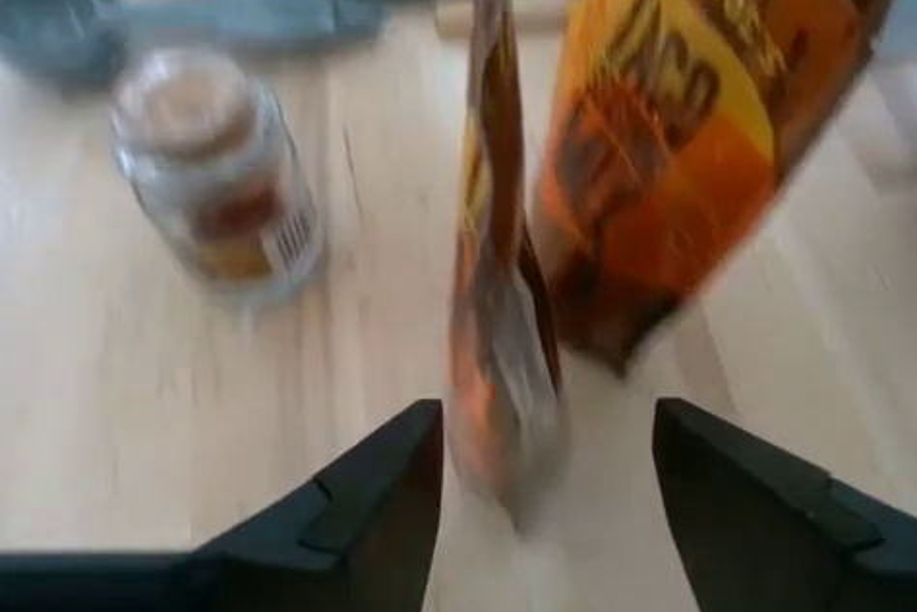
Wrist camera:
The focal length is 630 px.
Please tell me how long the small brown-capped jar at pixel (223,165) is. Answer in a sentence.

It measures roughly 6.7 cm.

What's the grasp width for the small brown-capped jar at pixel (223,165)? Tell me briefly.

Looks like 4.0 cm.

